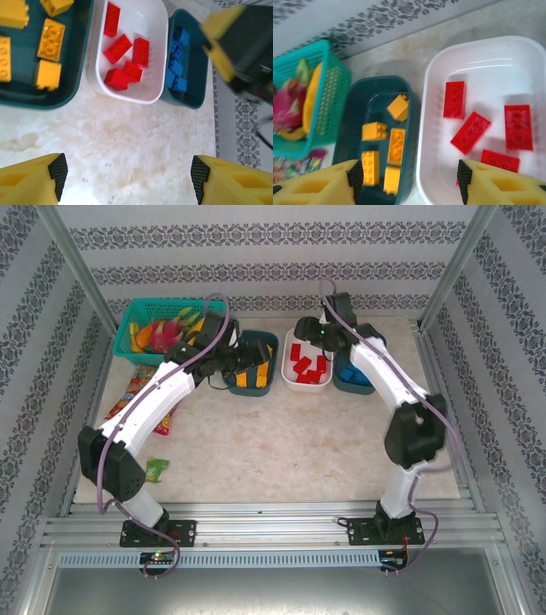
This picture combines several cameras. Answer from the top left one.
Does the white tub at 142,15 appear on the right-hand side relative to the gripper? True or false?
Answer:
true
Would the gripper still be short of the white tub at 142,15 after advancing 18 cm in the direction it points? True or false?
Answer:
true
